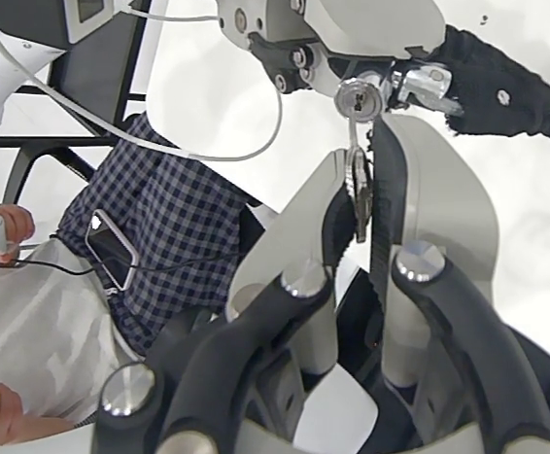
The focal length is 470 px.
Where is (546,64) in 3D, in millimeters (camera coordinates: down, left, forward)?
(-142, -236, 357)

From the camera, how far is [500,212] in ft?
1.348

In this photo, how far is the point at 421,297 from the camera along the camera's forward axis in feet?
0.262

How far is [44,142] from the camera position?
1029 mm

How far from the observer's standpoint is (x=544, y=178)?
37.8 cm

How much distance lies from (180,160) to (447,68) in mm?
632

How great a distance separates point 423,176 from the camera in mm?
94

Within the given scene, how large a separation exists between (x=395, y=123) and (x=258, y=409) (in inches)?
2.71

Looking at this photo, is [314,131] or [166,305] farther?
[166,305]

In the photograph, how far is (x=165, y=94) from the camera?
710 millimetres

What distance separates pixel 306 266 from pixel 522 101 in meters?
0.151

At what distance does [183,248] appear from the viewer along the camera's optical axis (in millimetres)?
802

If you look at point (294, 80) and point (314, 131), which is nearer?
point (294, 80)

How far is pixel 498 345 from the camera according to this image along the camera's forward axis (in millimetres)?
71

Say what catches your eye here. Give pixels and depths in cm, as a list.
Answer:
- key (355,185): 11.2 cm

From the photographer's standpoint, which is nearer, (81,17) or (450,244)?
(450,244)

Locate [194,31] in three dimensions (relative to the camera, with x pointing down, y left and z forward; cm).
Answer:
(-27.5, 11.9, 65.2)

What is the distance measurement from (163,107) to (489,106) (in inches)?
24.09
